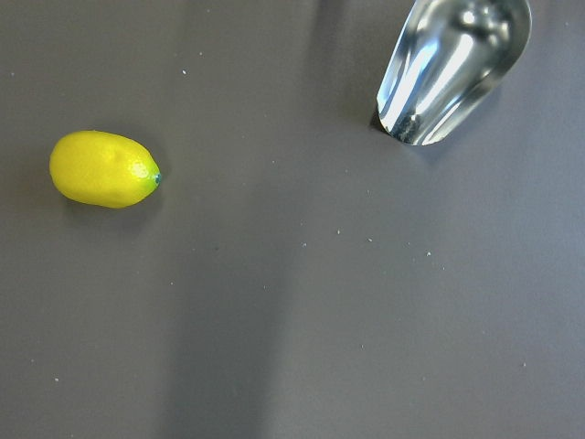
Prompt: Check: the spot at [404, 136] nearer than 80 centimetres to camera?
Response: Yes

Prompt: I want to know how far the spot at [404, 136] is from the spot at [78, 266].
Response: About 32 centimetres, straight-line.

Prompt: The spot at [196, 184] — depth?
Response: Approximately 39 centimetres.

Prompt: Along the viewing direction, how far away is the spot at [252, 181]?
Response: Roughly 39 centimetres from the viewpoint.

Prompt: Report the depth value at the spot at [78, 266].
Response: Somewhere near 39 centimetres.

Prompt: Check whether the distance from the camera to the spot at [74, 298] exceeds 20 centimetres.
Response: Yes

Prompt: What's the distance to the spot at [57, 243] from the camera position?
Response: Close to 39 centimetres.

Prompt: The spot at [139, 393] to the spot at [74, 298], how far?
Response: roughly 10 centimetres

